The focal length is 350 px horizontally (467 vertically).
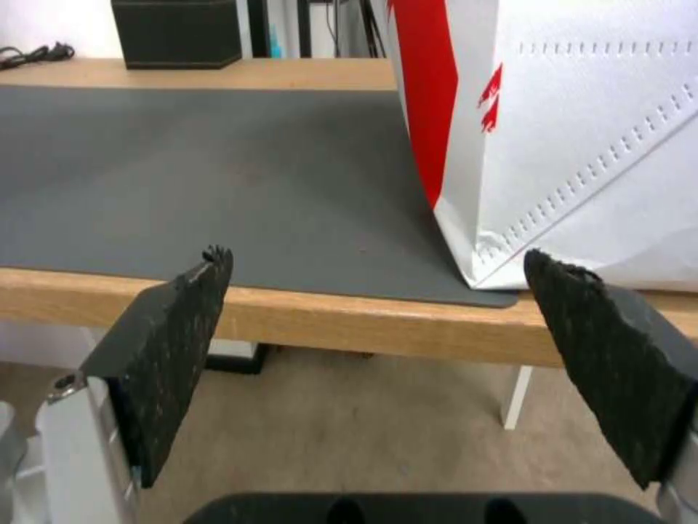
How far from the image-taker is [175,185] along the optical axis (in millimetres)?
344

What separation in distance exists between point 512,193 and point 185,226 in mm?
246

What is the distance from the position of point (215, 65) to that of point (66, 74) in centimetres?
29.4

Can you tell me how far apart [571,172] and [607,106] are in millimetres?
28

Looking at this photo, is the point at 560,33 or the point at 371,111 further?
the point at 371,111

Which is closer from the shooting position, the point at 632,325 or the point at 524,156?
the point at 632,325

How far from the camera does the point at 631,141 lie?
0.591 feet

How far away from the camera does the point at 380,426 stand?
42.96 inches

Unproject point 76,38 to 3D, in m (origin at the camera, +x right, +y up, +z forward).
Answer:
(-0.652, 0.402, 0.844)

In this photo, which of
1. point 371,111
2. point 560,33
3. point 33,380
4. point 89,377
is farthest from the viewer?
point 33,380

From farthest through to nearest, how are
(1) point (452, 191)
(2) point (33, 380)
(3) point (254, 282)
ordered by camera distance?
(2) point (33, 380)
(3) point (254, 282)
(1) point (452, 191)

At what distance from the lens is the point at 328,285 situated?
238 millimetres

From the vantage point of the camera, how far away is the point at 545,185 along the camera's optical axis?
0.194 m

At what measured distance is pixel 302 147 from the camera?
1.327 feet

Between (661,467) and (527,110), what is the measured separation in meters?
0.141

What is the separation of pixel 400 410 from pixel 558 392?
541 mm

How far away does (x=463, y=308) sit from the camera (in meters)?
0.222

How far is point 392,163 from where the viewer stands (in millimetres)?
369

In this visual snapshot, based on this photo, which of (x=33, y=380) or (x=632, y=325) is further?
(x=33, y=380)

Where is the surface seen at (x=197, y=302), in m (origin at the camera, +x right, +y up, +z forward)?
(-0.045, -0.009, 0.105)

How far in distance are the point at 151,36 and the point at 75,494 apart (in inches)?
31.98

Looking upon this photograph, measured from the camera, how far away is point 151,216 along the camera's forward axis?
0.306 m

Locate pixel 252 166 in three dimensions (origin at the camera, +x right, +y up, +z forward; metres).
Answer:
(-0.101, 0.076, 0.372)
